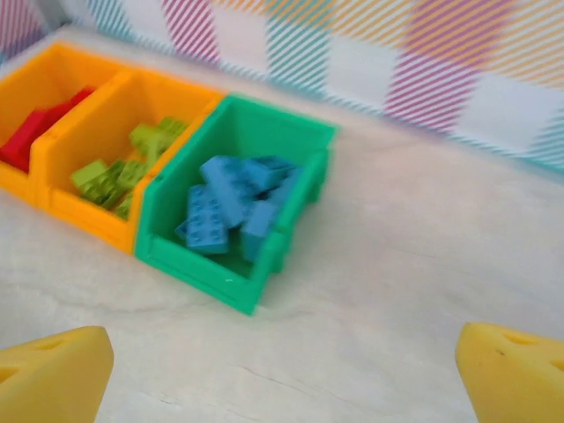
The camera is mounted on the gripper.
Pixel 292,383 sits 10.8 in from the camera.
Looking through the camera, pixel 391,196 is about 14.7 in away.
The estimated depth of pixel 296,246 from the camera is 13.5 in.
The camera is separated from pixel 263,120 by 13.7 in.
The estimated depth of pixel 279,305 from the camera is 12.2 in.
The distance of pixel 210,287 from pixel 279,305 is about 2.6 in.
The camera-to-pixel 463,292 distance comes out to 12.3 in.
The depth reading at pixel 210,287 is 11.3 in.
